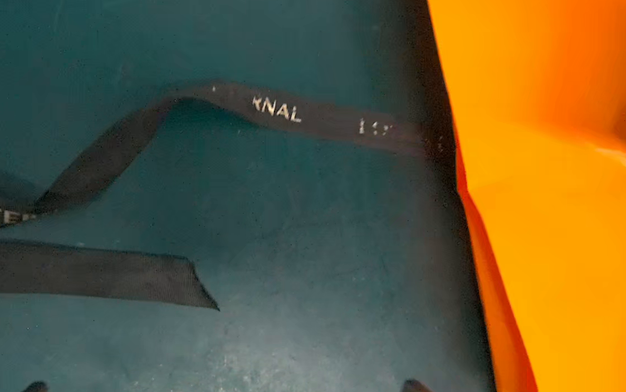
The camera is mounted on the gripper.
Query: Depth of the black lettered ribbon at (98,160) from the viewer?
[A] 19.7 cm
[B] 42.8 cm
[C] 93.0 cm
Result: A
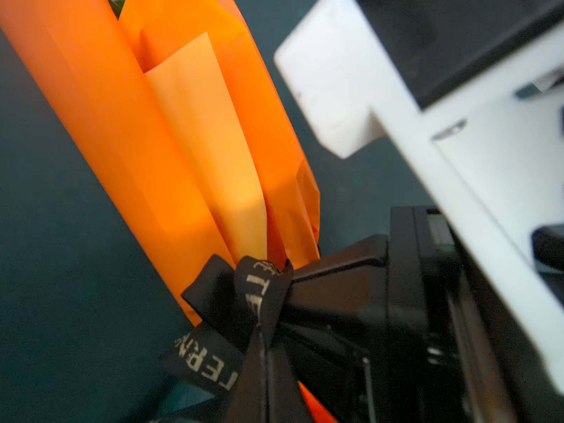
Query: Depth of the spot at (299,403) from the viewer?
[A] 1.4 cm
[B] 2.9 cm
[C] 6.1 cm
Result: C
